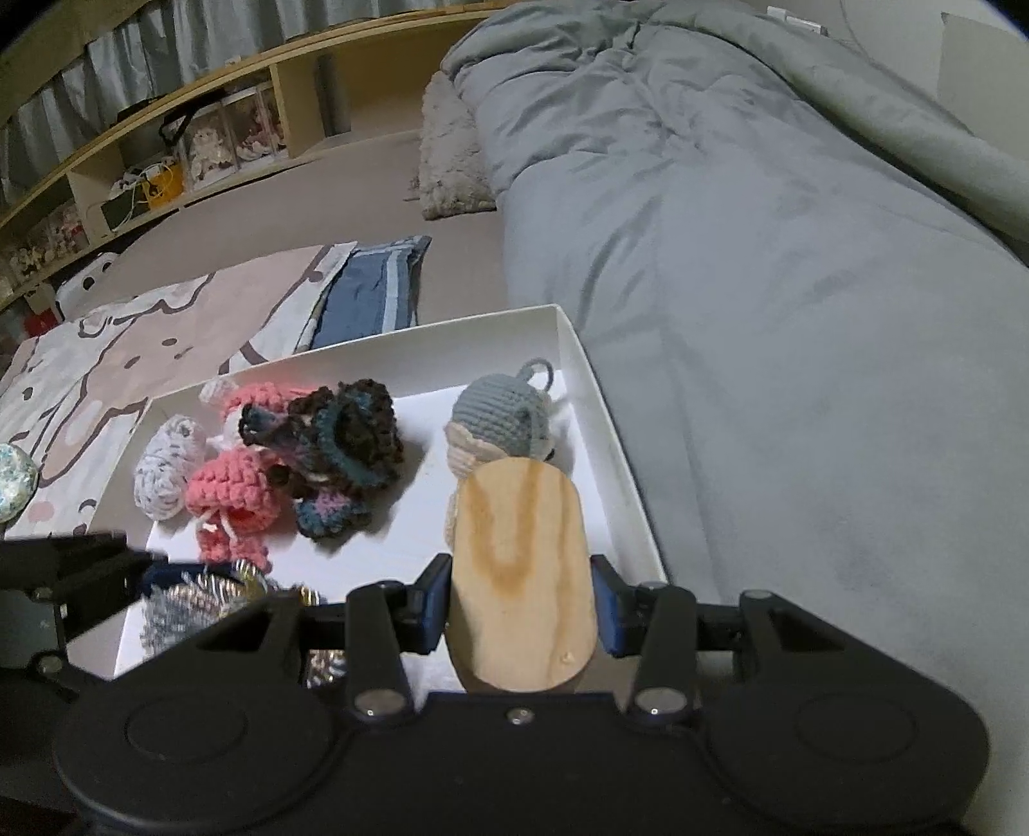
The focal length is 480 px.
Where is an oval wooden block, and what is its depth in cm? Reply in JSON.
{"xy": [523, 619], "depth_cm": 11.0}
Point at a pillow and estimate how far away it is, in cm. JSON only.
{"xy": [451, 170], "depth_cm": 58.4}
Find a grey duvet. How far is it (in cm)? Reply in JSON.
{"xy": [805, 337], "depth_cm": 15.1}
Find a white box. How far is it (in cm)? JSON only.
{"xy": [426, 364], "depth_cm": 30.3}
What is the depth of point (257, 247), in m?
0.596
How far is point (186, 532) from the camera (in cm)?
25.3
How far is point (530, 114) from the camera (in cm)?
44.1
